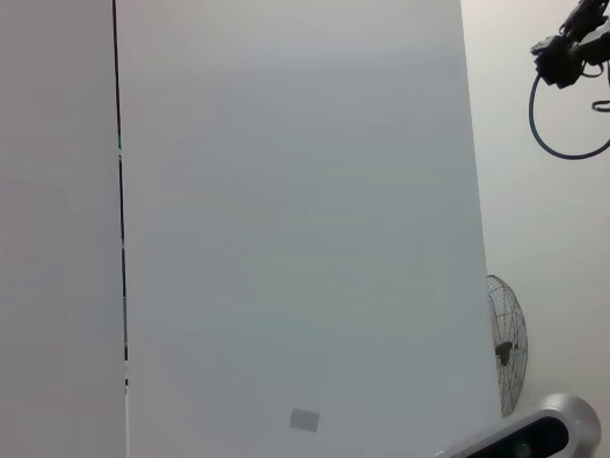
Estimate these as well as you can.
What's the distance from my viewpoint to pixel 157,227? Measure in cm. Digits only. -> 84.3
What's the distance from my viewpoint to pixel 267,82? Measure in cm. Digits only. -> 84.9
What's the distance from my viewpoint to pixel 110,370? Measure in cm. Digits only. -> 78.8
